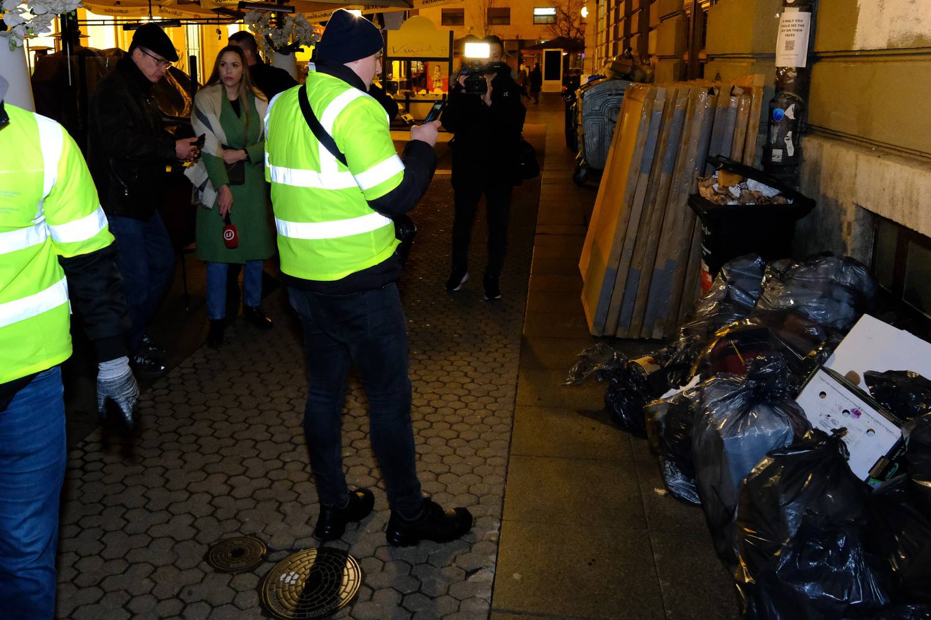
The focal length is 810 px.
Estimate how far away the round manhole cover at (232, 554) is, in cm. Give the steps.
Opposite edges: (204, 559), (267, 549)
Actual size ≈ 24.8 cm
Size in the image = √((267 - 204)² + (559 - 549)²) = 64 px
Distance from the camera = focal length · actual size / size in the image = 810 · 24.8 / 64 = 313.9 cm
